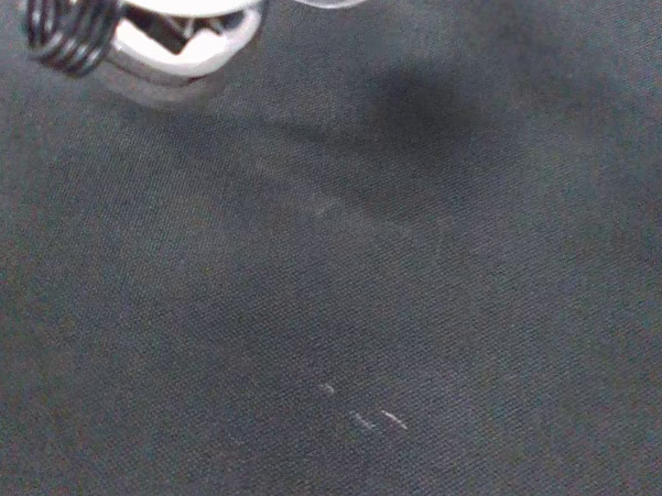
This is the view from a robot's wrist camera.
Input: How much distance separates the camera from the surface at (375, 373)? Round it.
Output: ~15 cm.
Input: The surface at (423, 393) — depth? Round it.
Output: ~14 cm.
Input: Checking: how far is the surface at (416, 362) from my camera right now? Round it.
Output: ~15 cm.
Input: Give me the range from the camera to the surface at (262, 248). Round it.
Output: ~16 cm.
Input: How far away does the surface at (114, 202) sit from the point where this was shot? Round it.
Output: ~16 cm.
